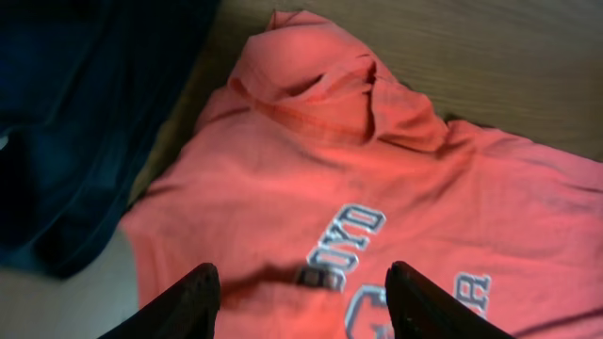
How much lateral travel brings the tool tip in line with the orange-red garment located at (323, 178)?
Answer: right: 0.7 inches
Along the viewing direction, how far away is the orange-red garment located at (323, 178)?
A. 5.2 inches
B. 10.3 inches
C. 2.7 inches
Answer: B
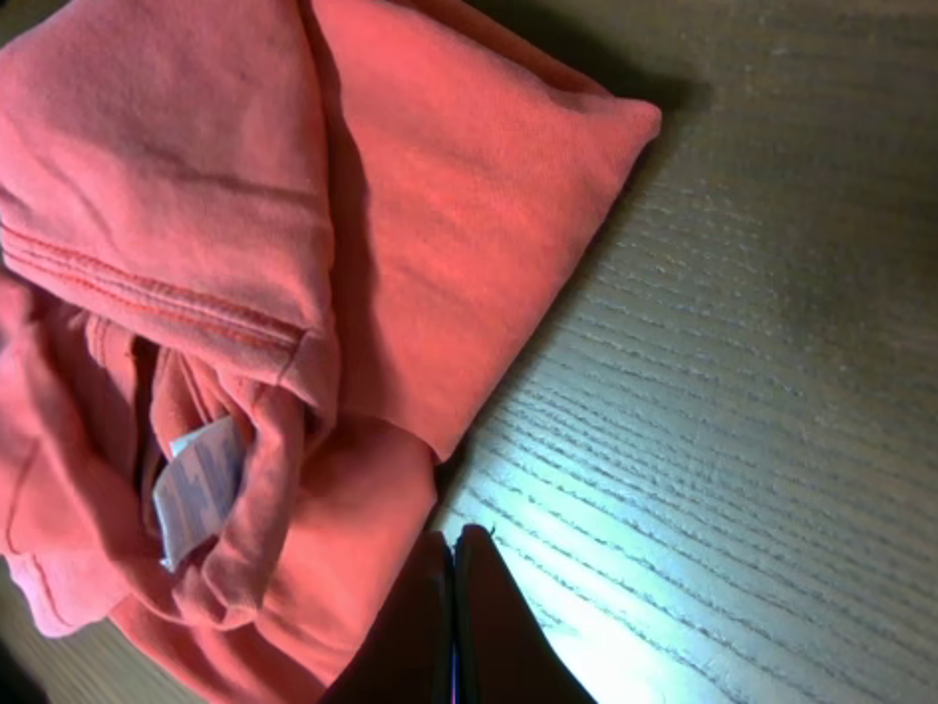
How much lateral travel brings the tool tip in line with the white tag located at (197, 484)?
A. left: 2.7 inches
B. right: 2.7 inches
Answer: A
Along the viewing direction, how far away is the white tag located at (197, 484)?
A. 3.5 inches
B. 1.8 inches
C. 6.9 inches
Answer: C
